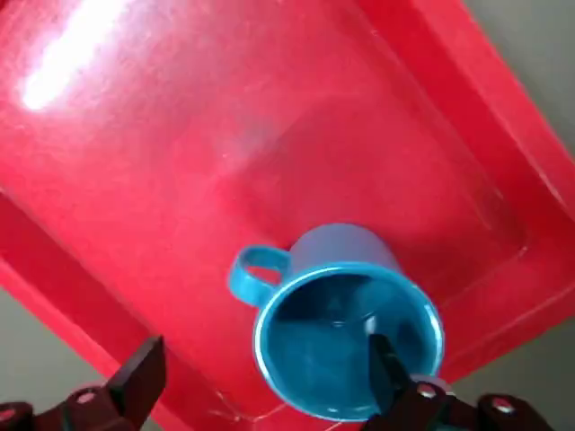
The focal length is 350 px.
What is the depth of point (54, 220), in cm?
21.2
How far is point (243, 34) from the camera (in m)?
0.17
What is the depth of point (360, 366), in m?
0.17
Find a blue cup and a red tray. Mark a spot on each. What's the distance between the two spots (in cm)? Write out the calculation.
Blue cup: at (344, 291), depth ≈ 20.3 cm
Red tray: at (178, 134), depth ≈ 18.8 cm
Offset in the image plane ≈ 12.8 cm
Depth offset = 20.3 − 18.8 = 1.5 cm
Total distance = √(offset in the image plane² + depth offset²) = √(12.8² + 1.5²) = 12.9 cm
